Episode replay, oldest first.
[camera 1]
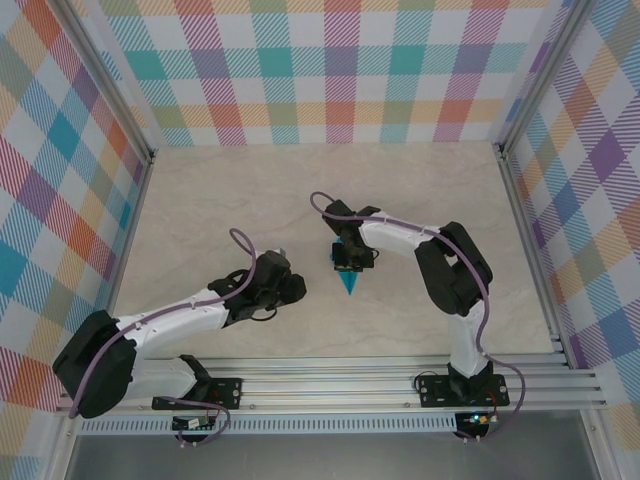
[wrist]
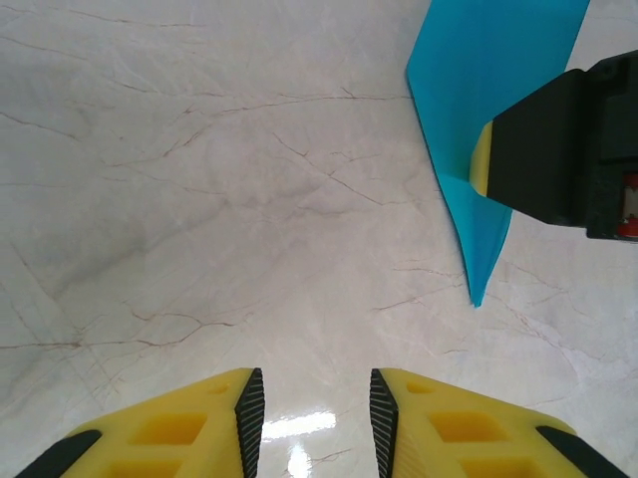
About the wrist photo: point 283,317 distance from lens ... 6 inches
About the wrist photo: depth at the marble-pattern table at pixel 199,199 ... 6 inches
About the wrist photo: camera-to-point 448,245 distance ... 8 inches
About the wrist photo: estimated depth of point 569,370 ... 10 inches
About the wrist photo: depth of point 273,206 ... 6 inches
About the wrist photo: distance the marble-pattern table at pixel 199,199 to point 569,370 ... 10 inches
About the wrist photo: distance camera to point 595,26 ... 11 inches
